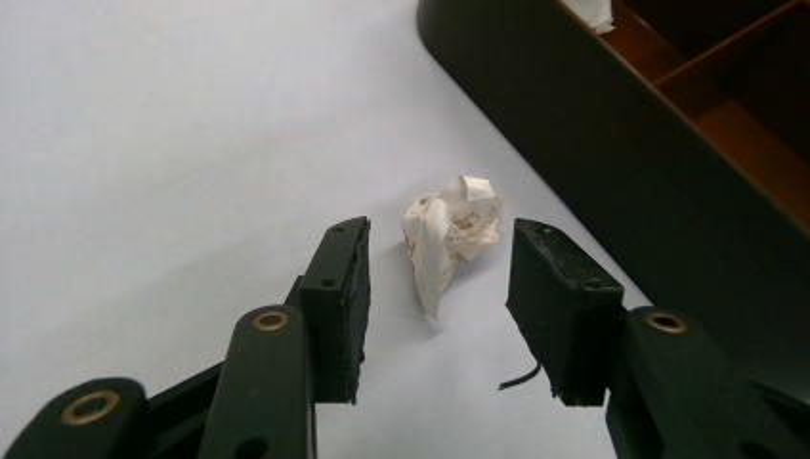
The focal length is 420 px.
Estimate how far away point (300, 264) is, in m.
0.149
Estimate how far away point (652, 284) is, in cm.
15.5
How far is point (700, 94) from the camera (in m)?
0.209
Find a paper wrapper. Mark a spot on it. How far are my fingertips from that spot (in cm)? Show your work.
Where the fingertips would meet: pixel (440, 257), depth ≈ 11.4 cm
Paper wrapper: pixel (451, 218), depth ≈ 12.6 cm
Ahead = object depth - fingertip depth = 12.6 - 11.4 = 1.2 cm
Right of the fingertips ≈ 0.5 cm
Down from the fingertips ≈ -1.1 cm
Distance = √(ahead² + right² + down²) = √(1.2² + 0.5² + (-1.1)²) = 1.7 cm
